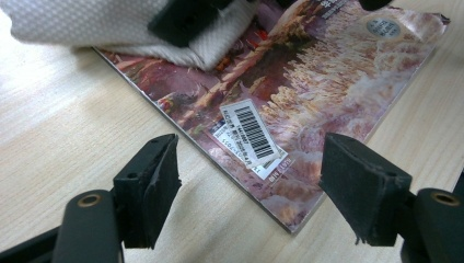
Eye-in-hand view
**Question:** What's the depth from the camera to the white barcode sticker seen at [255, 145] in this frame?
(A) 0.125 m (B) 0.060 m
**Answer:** (A) 0.125 m

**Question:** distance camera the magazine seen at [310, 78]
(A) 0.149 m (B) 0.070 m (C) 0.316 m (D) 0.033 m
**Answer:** (A) 0.149 m

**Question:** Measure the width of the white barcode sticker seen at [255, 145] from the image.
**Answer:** 0.019 m.

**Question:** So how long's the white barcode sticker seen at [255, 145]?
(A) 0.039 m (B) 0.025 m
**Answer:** (A) 0.039 m

